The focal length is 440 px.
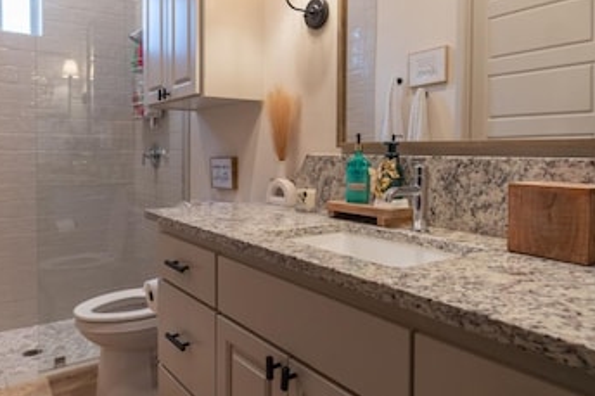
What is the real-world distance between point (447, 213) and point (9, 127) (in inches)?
102

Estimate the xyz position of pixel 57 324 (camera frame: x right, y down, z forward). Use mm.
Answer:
(-1511, 783, 2671)

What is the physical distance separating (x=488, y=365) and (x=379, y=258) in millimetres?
596

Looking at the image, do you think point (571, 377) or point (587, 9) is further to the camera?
point (587, 9)

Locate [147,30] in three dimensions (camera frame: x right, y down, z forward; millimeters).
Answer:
(-786, -874, 2142)

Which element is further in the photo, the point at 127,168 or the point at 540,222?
the point at 127,168

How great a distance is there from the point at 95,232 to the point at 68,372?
0.92 m

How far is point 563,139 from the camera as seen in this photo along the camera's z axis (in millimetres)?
1112

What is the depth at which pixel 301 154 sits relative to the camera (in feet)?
5.83

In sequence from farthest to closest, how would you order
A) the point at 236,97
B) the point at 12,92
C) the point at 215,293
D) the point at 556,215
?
the point at 12,92 > the point at 236,97 > the point at 215,293 > the point at 556,215

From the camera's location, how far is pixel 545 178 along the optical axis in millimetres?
1128

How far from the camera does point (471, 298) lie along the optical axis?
0.71m

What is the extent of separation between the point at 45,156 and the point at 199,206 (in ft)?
5.02

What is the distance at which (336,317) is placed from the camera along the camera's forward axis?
34.6 inches

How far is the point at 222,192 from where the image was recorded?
2.22 metres

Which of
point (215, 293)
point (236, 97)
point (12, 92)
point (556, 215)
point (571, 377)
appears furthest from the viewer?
point (12, 92)

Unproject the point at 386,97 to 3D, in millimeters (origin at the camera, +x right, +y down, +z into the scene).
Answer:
(274, -330, 1457)

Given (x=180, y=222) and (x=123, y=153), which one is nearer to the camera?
(x=180, y=222)

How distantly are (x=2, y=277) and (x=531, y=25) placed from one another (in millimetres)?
3004

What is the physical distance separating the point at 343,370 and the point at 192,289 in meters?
0.60

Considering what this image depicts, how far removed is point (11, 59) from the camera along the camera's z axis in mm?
2499

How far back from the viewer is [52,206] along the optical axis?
2.70 m

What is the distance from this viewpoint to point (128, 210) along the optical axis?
296cm
